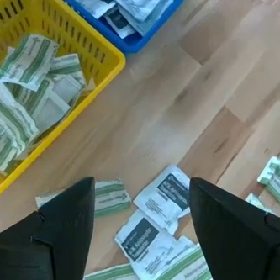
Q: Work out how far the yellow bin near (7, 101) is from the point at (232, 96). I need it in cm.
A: 22.7 centimeters
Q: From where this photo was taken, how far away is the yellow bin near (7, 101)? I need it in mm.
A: 212 millimeters
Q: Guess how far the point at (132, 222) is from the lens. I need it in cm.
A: 25.5 centimeters
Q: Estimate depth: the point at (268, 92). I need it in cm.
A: 31.5 centimeters
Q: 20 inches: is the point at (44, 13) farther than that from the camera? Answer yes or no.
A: no
